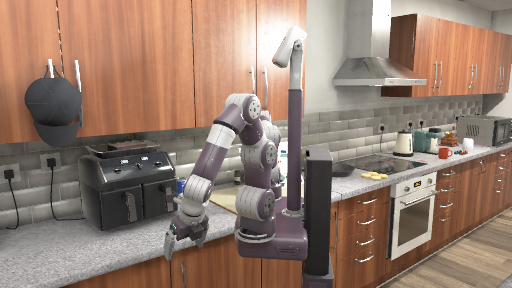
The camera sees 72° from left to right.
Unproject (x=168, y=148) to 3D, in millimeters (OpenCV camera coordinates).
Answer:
(-513, 26, 2070)

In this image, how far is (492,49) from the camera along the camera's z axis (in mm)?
3993

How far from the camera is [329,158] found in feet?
3.894

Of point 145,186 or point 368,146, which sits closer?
point 145,186

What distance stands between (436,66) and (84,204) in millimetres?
3045

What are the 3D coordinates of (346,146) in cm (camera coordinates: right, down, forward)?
(79.4, 2.2, 309.7)

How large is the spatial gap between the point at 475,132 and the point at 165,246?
3.841 metres

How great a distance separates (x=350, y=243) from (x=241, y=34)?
1.496 m

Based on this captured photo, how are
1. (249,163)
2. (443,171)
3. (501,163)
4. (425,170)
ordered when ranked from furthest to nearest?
(501,163), (443,171), (425,170), (249,163)

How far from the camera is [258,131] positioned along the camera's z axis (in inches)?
41.19

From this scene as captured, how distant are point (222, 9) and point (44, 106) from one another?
3.226 ft

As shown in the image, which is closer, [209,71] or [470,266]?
[209,71]

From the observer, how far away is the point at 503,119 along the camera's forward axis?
369.4cm

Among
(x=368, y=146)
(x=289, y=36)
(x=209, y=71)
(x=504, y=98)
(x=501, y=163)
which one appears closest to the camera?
(x=289, y=36)

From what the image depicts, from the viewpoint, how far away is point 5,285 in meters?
1.173

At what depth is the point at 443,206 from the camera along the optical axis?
3.074 m

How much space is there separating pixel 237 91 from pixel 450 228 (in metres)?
2.568

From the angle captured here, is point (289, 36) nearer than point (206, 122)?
Yes

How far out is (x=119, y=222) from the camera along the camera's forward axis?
1.595m

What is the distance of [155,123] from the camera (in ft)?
5.561

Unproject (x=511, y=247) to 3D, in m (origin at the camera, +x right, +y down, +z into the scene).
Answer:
(2.478, 1.004, 3.422)

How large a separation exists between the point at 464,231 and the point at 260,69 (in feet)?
9.884

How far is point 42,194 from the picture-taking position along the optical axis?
170.1 centimetres
